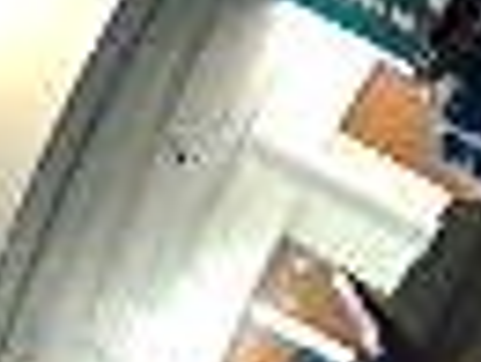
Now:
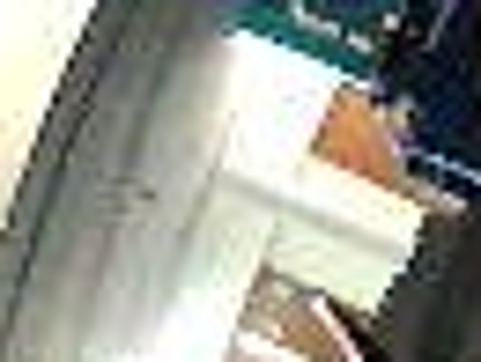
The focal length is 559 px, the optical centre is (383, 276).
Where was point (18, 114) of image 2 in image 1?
[59, 63]
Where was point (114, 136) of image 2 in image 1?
[151, 94]
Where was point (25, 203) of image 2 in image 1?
[56, 152]
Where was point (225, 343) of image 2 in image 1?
[239, 311]
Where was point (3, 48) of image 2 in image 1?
out of view
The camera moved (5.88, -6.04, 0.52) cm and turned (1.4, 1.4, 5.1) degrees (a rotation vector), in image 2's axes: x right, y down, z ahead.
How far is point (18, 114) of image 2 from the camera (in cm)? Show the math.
Match in image 1: (59, 63)
Lens distortion: too large to triangulate
Depth: about 298.5 cm
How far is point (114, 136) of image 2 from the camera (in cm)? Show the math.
Match in image 1: (151, 94)
Lens distortion: too large to triangulate
Depth: about 384.4 cm
